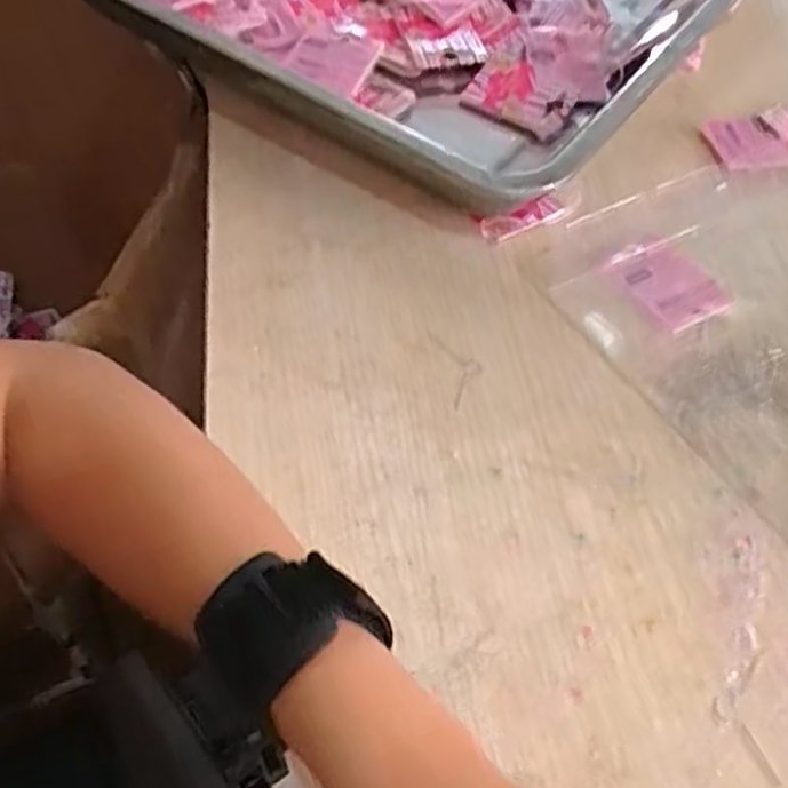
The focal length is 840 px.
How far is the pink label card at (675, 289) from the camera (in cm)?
40.6
